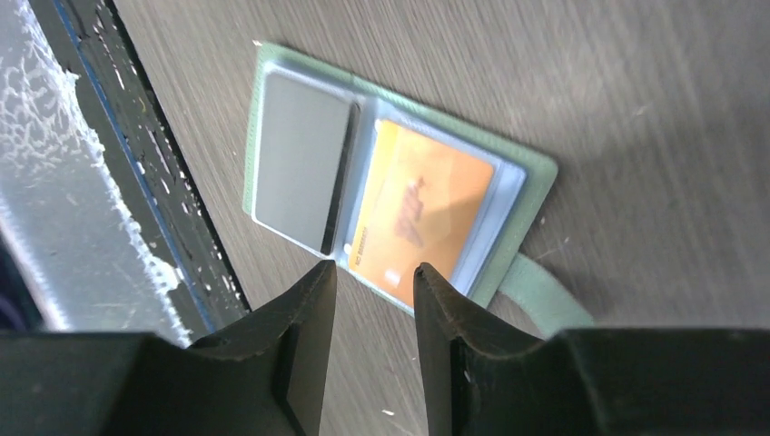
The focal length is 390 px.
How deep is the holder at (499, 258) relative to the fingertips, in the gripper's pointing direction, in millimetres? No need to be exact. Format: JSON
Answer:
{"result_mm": 14}
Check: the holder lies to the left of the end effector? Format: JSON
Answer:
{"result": false}
